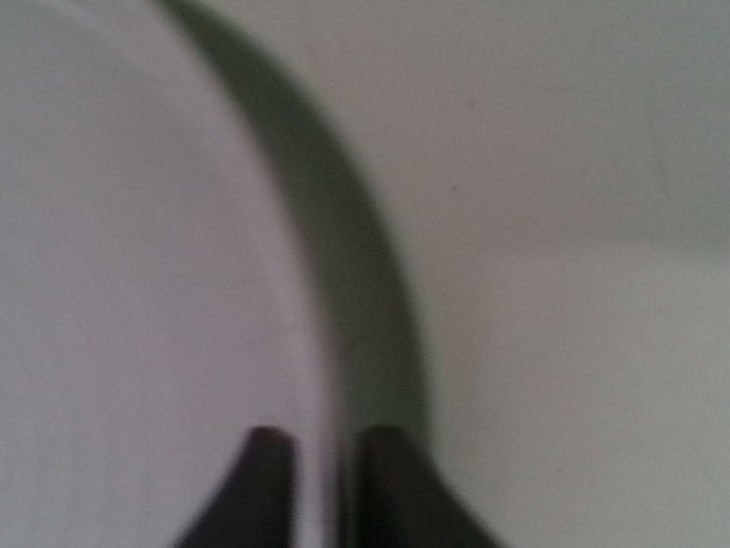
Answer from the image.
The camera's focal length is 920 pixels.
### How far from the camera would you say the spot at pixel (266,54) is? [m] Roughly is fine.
approximately 0.18 meters

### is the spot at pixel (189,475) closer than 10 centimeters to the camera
no

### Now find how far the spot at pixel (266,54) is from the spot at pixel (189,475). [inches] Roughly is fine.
approximately 3 inches

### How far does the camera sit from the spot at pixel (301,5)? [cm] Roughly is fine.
approximately 18 centimeters

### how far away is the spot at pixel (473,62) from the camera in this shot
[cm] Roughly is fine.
approximately 17 centimeters

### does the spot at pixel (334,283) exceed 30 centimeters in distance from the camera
no

